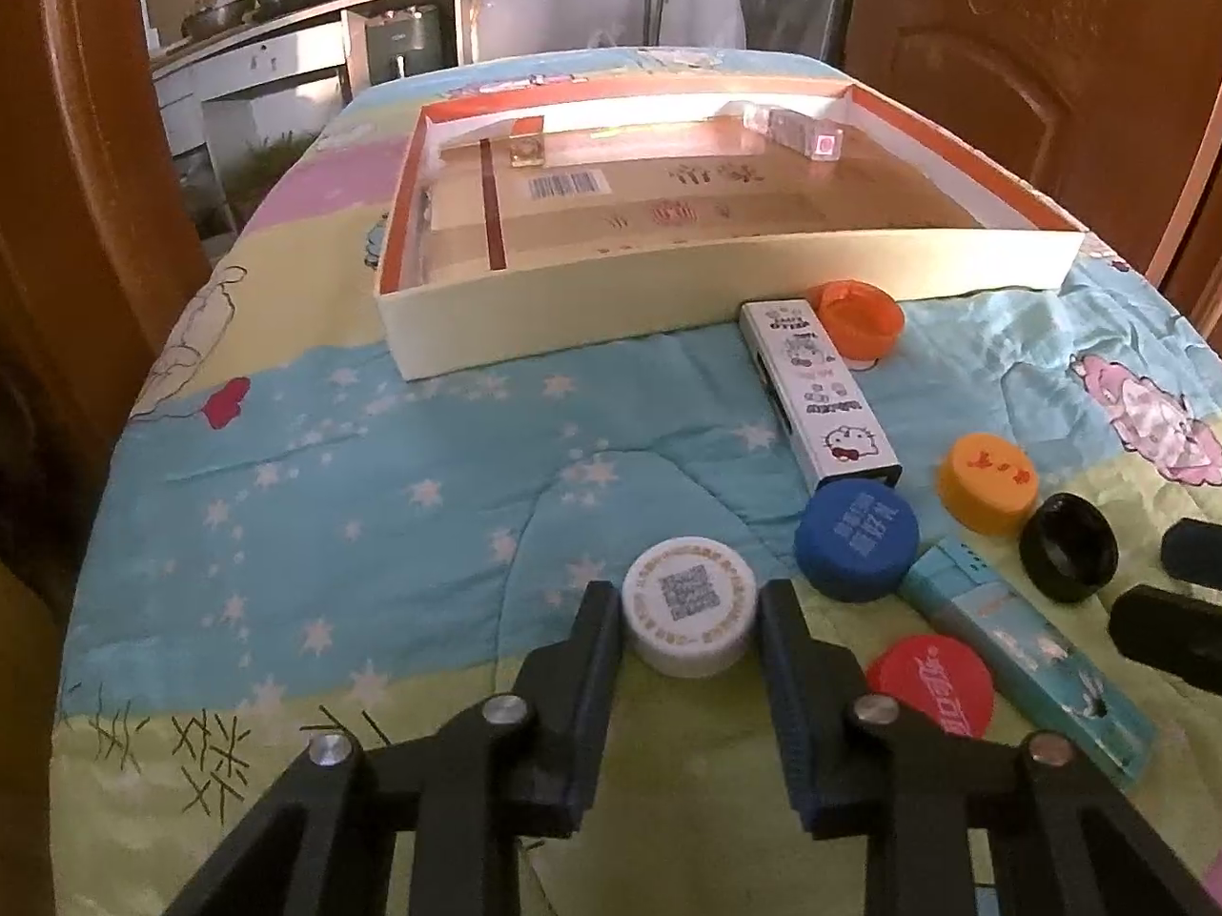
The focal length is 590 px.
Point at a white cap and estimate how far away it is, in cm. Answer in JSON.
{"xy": [690, 596], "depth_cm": 11.7}
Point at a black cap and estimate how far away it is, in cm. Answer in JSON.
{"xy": [1067, 544], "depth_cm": 13.7}
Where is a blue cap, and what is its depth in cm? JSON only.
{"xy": [860, 536], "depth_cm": 13.3}
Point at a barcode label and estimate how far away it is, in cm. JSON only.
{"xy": [584, 178], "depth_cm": 26.0}
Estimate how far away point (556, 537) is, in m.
0.140
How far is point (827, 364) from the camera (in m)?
0.175
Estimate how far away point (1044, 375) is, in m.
0.195
